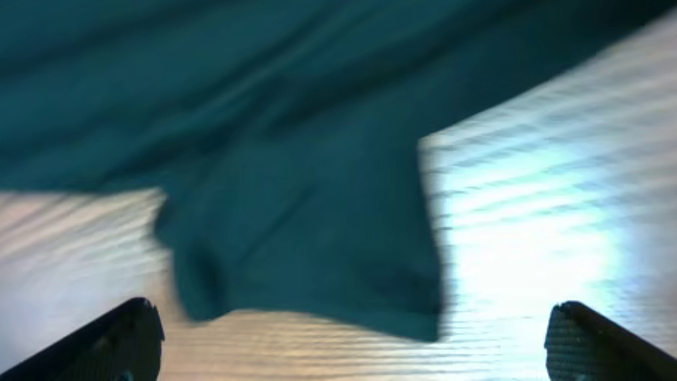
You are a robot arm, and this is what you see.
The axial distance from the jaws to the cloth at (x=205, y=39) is 15.1 cm.
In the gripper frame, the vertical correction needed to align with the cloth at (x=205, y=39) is 2.4 cm up.
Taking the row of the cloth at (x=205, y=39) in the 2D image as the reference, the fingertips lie below it.
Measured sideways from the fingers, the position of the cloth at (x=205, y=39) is 6.9 cm left.
